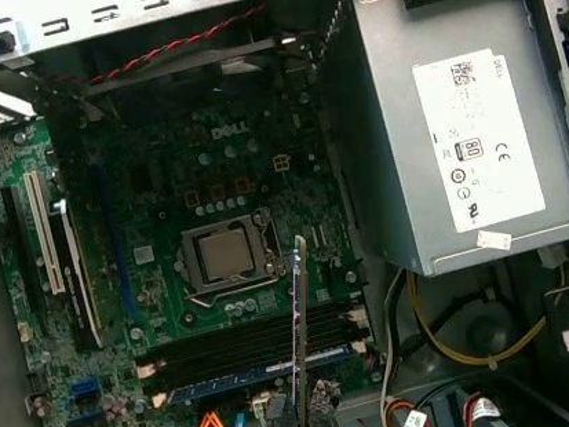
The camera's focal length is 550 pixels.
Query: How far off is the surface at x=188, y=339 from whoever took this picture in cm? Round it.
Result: 38 cm
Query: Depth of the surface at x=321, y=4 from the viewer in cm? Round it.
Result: 27 cm
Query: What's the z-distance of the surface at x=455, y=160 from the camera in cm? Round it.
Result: 25 cm
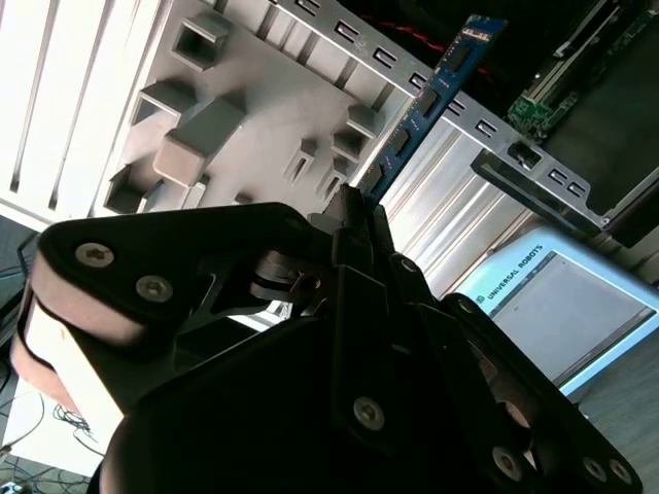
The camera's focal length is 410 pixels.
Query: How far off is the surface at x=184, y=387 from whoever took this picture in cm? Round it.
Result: 6 cm
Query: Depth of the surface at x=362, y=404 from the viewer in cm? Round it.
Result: 7 cm
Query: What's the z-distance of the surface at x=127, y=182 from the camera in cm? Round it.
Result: 42 cm
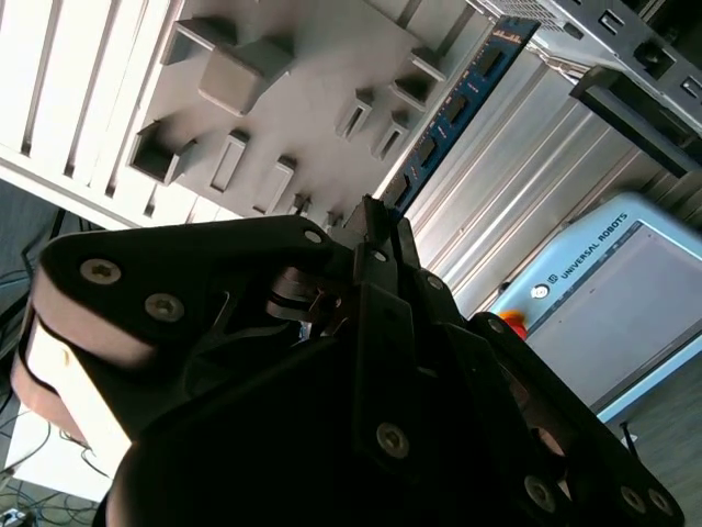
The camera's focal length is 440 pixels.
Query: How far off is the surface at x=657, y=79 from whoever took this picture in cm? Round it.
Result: 20 cm
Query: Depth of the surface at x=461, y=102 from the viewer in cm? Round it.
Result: 15 cm
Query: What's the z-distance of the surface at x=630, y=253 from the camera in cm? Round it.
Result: 41 cm
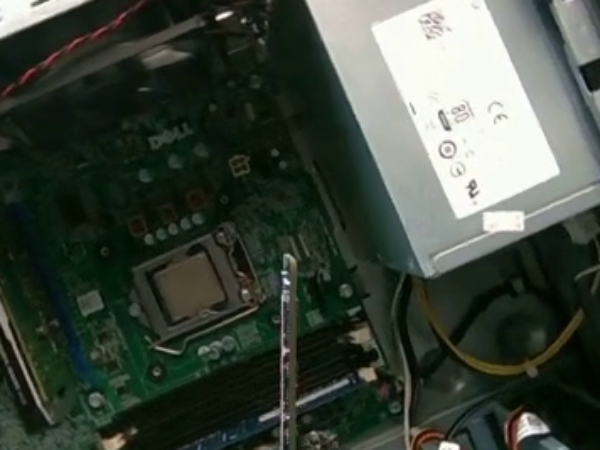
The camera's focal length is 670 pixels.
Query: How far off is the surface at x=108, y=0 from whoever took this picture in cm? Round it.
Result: 23 cm
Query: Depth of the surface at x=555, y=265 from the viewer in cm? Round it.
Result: 39 cm
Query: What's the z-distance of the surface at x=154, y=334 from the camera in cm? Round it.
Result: 38 cm
